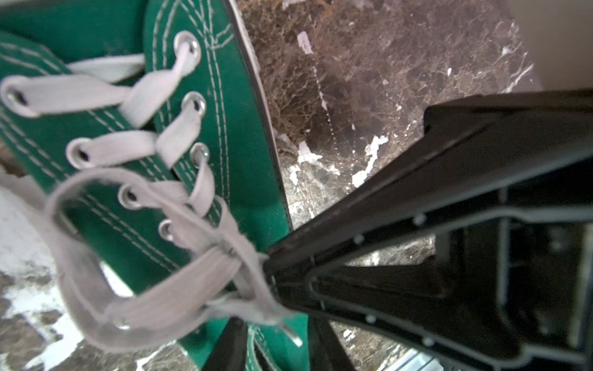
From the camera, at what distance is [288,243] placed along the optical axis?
74 millimetres

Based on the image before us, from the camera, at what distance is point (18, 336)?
0.315 ft

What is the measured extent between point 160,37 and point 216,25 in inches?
0.84

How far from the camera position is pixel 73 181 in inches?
2.46

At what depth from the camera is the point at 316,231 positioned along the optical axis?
70 mm

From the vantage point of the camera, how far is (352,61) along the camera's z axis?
0.141 metres

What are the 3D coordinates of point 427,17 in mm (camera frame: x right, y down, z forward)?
(85, -103, 159)

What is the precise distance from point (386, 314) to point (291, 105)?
4.06 inches

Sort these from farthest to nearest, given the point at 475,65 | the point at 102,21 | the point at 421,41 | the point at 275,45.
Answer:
the point at 475,65
the point at 421,41
the point at 275,45
the point at 102,21

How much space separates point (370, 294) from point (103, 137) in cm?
9.4

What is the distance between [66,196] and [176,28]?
2.30 inches

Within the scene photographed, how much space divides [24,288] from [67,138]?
0.288 feet

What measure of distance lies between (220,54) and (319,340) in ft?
0.317

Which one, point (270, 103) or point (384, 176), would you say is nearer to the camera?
point (384, 176)

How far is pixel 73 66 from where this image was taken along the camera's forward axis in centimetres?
5.7

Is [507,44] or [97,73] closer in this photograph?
[97,73]

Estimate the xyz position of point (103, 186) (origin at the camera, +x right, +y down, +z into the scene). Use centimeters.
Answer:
(-6.2, 0.0, 6.8)

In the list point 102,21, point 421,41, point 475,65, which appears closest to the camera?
point 102,21

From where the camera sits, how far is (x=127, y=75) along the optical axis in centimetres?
6.5

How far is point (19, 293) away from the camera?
0.092 m

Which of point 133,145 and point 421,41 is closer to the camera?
point 133,145

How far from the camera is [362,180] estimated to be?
6.66 inches

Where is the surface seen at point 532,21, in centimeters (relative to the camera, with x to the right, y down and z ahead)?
(19.6, -12.8, 21.1)
